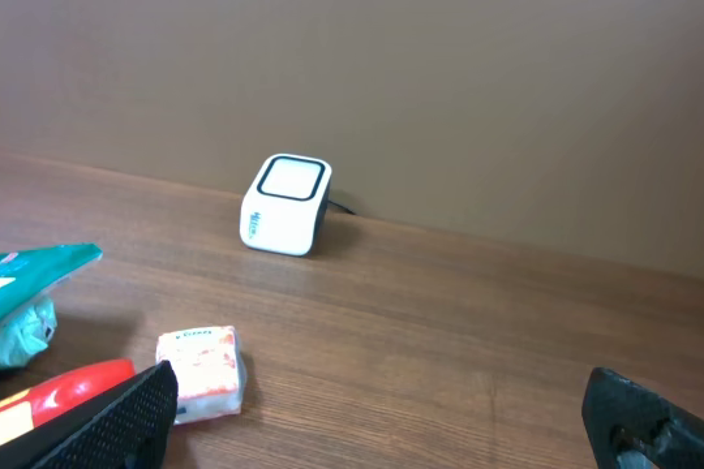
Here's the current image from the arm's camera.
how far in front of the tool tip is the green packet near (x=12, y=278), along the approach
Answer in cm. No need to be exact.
17 centimeters
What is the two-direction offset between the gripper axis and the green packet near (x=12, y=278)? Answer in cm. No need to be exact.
25 centimeters left and 8 centimeters down
